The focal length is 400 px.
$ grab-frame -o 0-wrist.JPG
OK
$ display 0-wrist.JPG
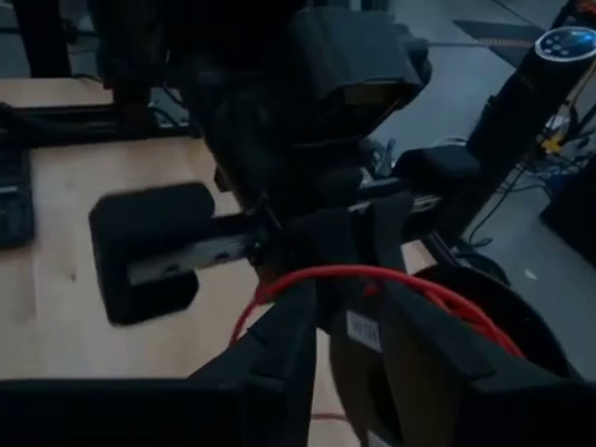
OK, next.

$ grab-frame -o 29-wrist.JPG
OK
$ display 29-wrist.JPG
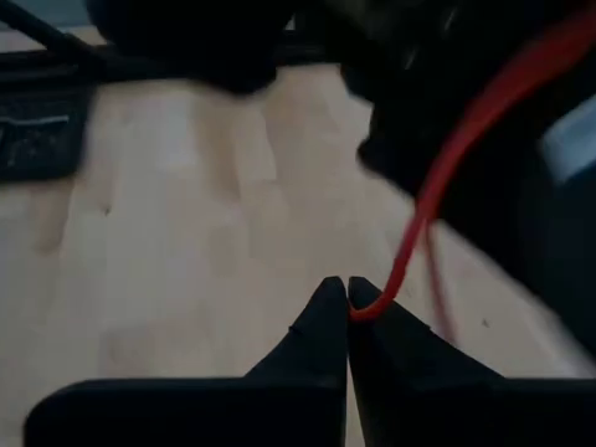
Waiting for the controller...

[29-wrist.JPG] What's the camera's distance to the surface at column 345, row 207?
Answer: Roughly 41.7 cm
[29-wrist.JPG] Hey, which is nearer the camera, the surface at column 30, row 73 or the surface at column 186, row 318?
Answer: The surface at column 186, row 318
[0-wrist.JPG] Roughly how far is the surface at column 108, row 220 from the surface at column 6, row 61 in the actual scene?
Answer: Roughly 253.3 cm
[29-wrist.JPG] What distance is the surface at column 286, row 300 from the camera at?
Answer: Roughly 34.6 cm
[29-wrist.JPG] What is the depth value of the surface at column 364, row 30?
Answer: Roughly 8.5 cm
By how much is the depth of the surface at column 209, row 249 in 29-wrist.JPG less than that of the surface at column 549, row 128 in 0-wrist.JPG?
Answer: 200.0 cm
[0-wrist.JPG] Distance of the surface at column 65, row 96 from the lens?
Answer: Roughly 67.7 cm
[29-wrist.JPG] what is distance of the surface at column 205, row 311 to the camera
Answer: Roughly 33.8 cm
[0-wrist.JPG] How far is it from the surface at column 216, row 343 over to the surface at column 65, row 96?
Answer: Roughly 50.7 cm
